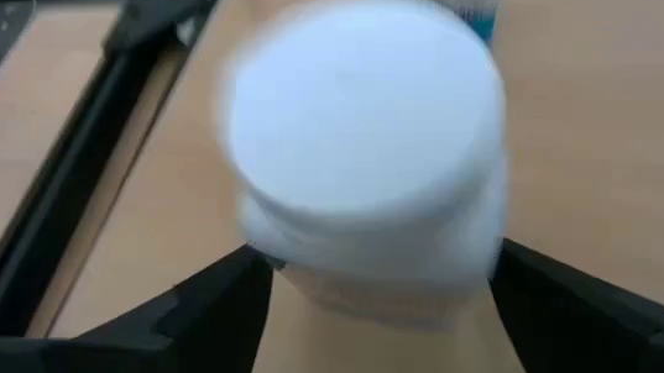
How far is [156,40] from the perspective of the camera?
248 mm

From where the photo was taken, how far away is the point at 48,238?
0.20 m

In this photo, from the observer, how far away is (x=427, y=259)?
0.07m

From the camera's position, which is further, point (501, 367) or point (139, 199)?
point (139, 199)

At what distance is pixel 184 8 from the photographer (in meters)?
0.24

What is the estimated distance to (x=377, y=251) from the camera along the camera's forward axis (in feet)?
0.21

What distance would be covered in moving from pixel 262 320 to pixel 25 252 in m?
0.16

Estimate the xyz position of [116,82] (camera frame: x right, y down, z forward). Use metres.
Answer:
(-0.125, -0.061, 0.234)

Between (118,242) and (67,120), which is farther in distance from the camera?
(67,120)

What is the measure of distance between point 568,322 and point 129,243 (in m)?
0.14

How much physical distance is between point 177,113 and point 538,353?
15.8 centimetres

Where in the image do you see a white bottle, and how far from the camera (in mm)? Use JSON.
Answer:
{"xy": [366, 147], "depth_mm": 59}

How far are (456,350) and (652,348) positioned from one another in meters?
0.06

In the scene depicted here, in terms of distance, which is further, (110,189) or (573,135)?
(110,189)

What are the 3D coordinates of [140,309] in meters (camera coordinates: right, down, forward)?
(-0.032, 0.021, 0.067)

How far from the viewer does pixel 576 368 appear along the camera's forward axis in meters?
0.07

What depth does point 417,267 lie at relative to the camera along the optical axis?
71mm

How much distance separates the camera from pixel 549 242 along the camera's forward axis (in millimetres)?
119
